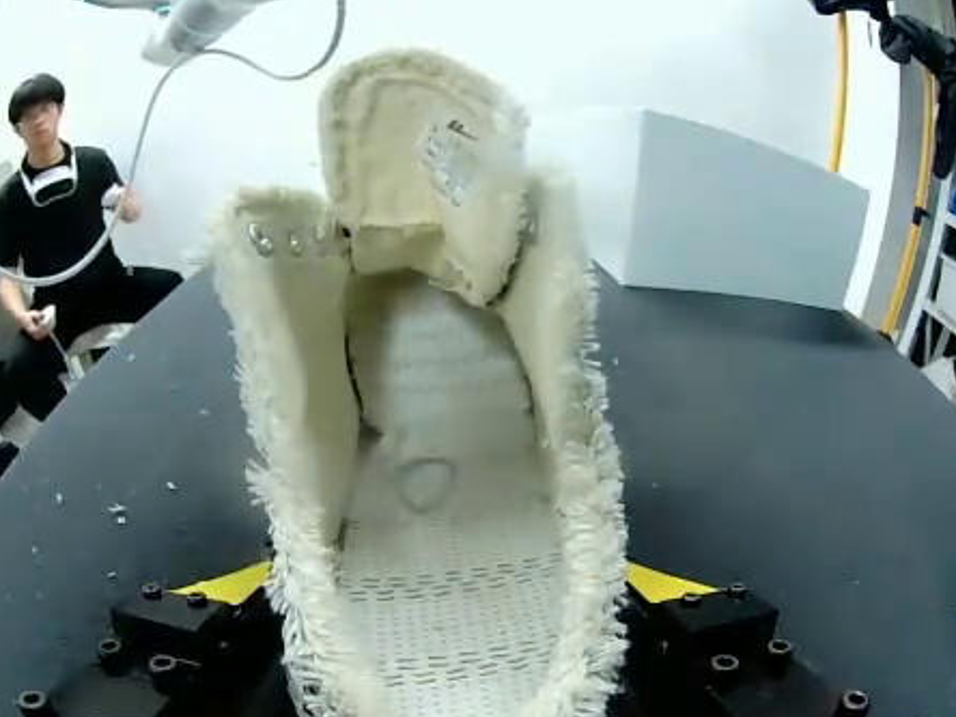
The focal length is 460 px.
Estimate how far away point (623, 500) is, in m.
0.151
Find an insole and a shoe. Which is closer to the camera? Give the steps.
Insole: pixel (453, 573), depth ≈ 11.4 cm
Shoe: pixel (438, 476), depth ≈ 14.3 cm
Comparison: 11.4 < 14.3
Closer: insole
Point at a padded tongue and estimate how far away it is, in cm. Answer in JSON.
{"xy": [425, 138], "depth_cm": 13.9}
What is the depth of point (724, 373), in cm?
22.6
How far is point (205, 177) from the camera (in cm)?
131.5
